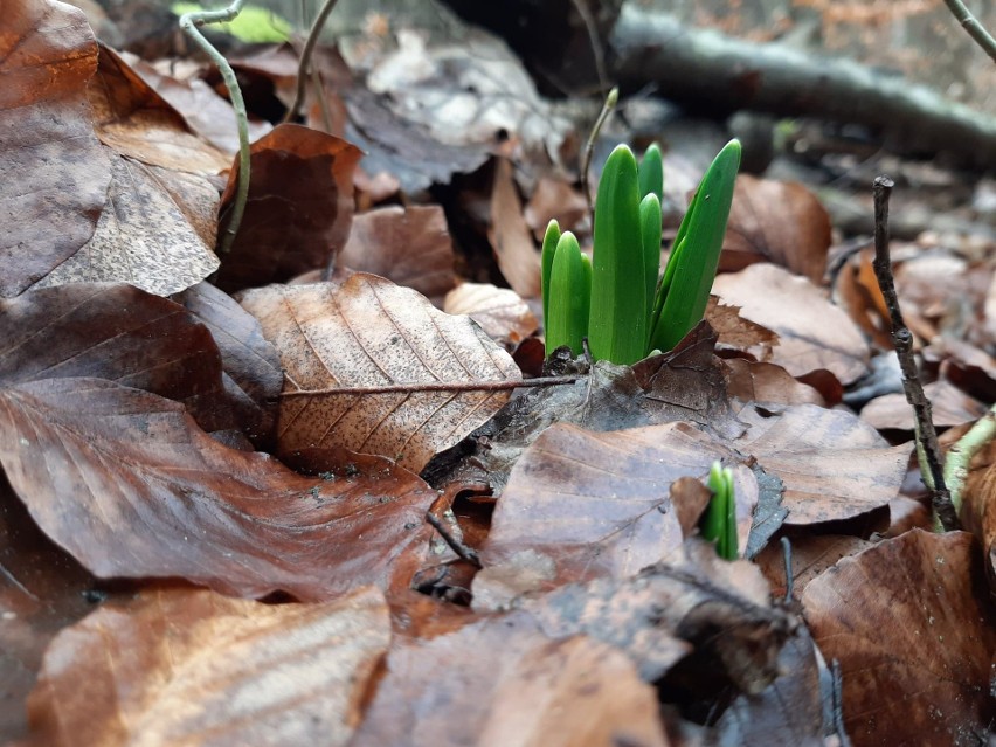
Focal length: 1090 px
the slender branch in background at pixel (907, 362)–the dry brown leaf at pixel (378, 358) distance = 120 mm
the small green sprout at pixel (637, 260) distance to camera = 249 mm
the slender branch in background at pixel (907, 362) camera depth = 238 mm
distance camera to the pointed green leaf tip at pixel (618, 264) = 249 mm
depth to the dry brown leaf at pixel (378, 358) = 262 mm
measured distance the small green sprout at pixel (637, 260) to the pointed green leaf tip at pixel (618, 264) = 4 mm
